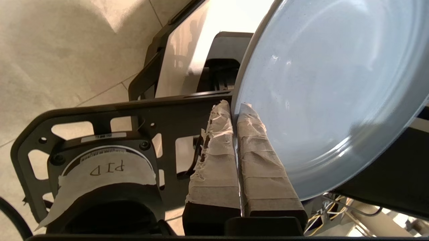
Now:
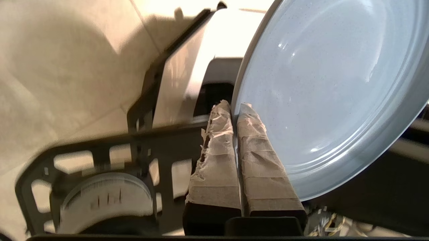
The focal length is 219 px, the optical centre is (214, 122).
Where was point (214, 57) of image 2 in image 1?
[219, 32]
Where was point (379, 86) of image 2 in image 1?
[397, 60]
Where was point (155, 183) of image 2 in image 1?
[157, 155]
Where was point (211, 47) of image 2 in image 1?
[217, 20]
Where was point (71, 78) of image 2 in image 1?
[71, 50]
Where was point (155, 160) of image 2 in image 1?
[158, 135]
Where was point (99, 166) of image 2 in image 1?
[99, 134]
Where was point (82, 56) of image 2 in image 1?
[81, 27]
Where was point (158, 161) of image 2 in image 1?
[161, 136]
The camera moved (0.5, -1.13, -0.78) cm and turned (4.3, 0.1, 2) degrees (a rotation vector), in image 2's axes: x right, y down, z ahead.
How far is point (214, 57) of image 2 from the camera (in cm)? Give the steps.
Same point in image 1: (219, 32)
Lens distortion: small
Corrected for the turn = (219, 32) rotated by (-4.3, -0.1, -2) degrees = (216, 51)
Shift in y = 51 - 57 = -6 px, too small to triangulate
Estimated depth ≈ 45.7 cm
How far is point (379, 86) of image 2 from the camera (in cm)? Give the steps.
Same point in image 1: (397, 60)
Lens distortion: small
Corrected for the turn = (397, 60) rotated by (-4.3, -0.1, -2) degrees = (391, 71)
Shift in y = 71 - 86 = -15 px
Pixels from centre = 71 - 122 = -51 px
Depth = (focal length * move down - pixels from centre * move ahead) / shift = (219 * (-1.13) - (-51) * (-0.78)) / (-15) = (-247.47 - 39.78) / (-15) = -287.25 / (-15) = 19.1 cm
